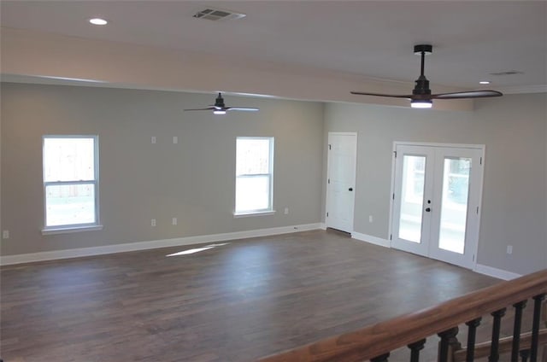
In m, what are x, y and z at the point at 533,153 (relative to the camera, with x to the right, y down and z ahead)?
(3.72, -0.40, 6.31)

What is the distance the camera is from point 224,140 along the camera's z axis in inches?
336

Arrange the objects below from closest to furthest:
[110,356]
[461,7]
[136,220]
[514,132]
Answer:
[461,7] < [110,356] < [514,132] < [136,220]

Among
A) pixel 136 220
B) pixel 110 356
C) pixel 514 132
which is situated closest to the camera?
pixel 110 356

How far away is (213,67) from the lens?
464 cm

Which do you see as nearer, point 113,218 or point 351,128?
point 113,218

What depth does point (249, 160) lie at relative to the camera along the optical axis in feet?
29.5

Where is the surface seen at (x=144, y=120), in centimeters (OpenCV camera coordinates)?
(-224, -104, 766)

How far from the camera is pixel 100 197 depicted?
24.4ft

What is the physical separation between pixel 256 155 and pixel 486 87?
4410 mm

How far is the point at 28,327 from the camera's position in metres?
4.67

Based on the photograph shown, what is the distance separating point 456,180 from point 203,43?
5.11 m

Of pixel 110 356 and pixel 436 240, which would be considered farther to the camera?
pixel 436 240

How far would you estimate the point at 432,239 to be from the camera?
7676 mm

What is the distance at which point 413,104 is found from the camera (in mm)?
4113

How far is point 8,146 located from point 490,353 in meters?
7.05

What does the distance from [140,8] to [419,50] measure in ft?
7.47

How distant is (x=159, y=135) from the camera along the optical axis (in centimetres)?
782

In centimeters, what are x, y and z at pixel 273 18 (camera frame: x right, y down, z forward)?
(0, -111, 301)

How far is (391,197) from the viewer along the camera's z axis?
832 centimetres

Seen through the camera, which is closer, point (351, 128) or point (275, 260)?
point (275, 260)

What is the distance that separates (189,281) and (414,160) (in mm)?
4459

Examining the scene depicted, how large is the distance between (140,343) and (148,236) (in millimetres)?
3696
